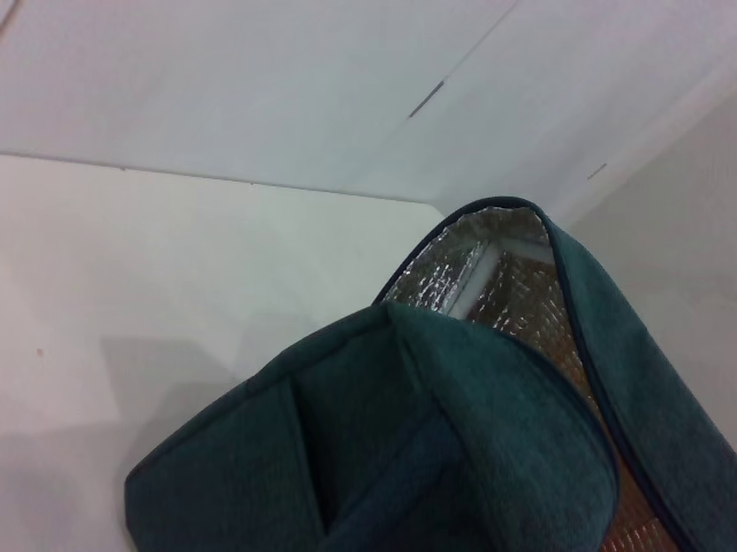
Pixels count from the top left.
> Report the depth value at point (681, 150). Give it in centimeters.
136.5 cm.
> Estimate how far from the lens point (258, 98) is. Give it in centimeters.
47.7 cm.
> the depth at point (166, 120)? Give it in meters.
0.444 m.
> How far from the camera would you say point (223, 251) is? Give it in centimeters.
48.6 cm.
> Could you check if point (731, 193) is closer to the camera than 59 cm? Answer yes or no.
No.
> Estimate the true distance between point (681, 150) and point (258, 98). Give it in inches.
44.5 in.
